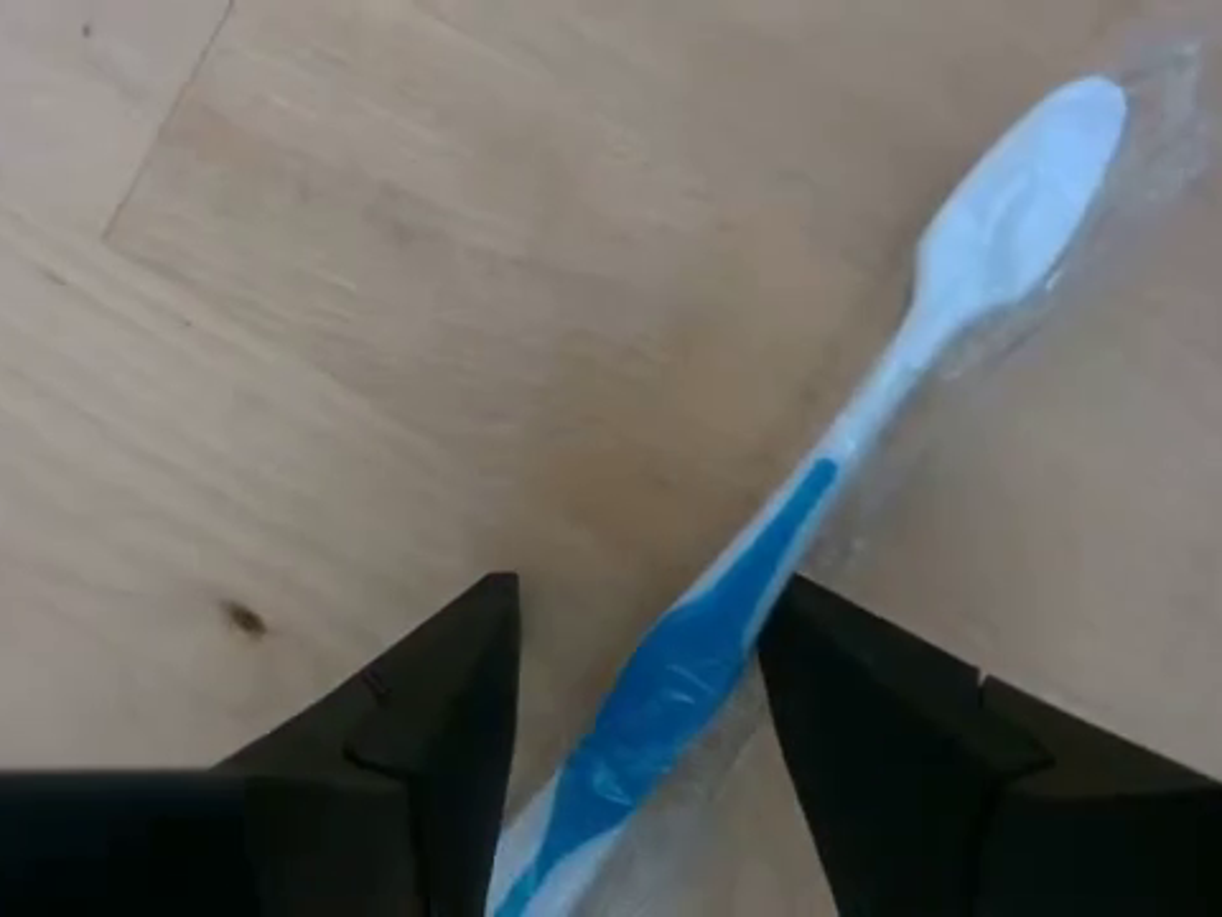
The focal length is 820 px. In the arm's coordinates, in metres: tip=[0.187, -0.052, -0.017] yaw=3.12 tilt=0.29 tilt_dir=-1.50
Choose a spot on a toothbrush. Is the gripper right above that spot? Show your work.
Toothbrush: pixel (810, 510)
Where the gripper would land: (638, 599)
Offset right in the picture ≈ 0.022 m
Offset up in the picture ≈ 0.012 m
Picture right, in the arm's axes = (cos(yaw), sin(yaw)) = (cos(3.12), sin(3.12)) = (-1.000, 0.022)
Picture up, in the arm's axes = (-sin(yaw), cos(yaw)) = (-0.022, -1.000)
Move = offset right · picture right + offset up · picture up = 0.022 · (-1.000, 0.022) + 0.012 · (-0.022, -1.000) = (-0.022, -0.012) m
Target = tip + move = (0.187, -0.052) + (-0.022, -0.012) = (0.165, -0.064) m
Distance to move = √((-0.022)² + (-0.012)²) = 0.025 m
Lined up (within 0.02 m)? 0.025 ≥ 0.02, so no
